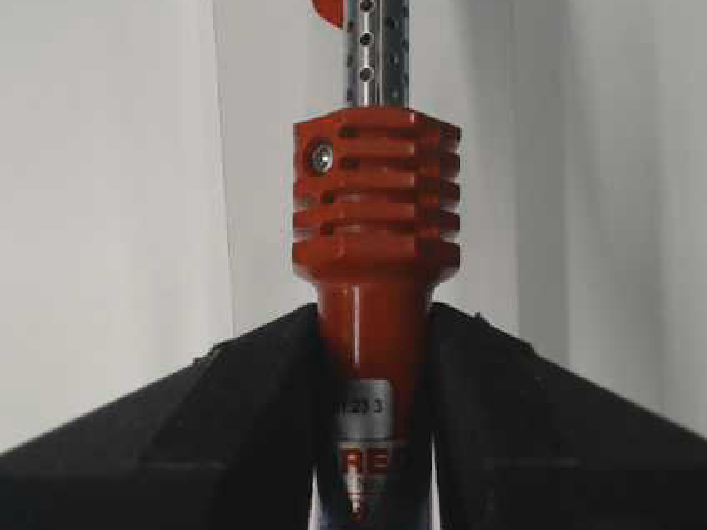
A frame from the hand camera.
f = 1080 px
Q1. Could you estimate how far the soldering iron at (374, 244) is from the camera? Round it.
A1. 15 centimeters

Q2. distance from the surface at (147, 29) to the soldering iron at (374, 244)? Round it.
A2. 10 centimeters

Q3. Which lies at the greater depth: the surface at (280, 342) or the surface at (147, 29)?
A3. The surface at (147, 29)

